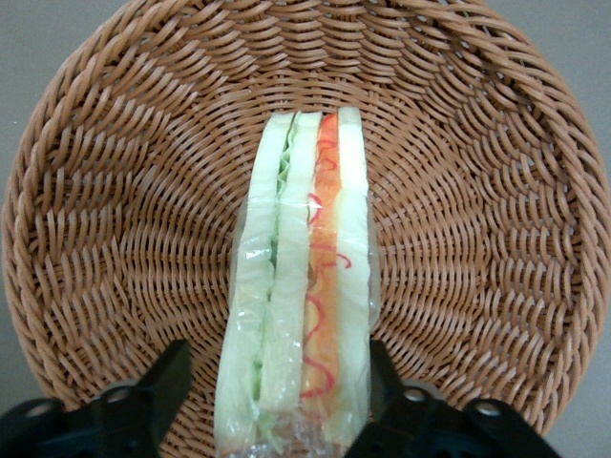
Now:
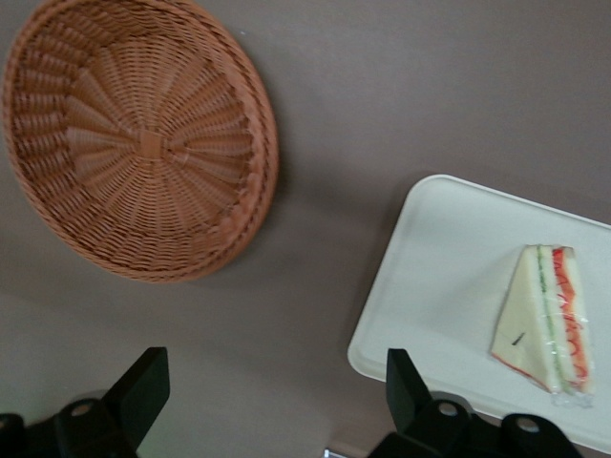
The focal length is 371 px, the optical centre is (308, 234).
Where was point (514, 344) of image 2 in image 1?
out of view
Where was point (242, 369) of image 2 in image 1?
out of view
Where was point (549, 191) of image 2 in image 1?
out of view
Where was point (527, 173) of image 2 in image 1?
out of view
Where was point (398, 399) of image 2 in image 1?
on the gripper
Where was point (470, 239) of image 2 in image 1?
out of view
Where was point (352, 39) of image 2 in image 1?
out of view
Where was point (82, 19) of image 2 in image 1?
[312, 15]
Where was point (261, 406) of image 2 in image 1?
out of view
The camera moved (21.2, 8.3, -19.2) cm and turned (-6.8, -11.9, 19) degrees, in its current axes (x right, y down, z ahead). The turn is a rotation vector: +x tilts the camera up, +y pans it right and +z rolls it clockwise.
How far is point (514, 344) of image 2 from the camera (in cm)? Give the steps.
Same point in image 1: out of view, so can't triangulate
Depth: about 40.2 cm
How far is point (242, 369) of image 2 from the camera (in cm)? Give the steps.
Same point in image 1: out of view, so can't triangulate
Depth: about 50.2 cm
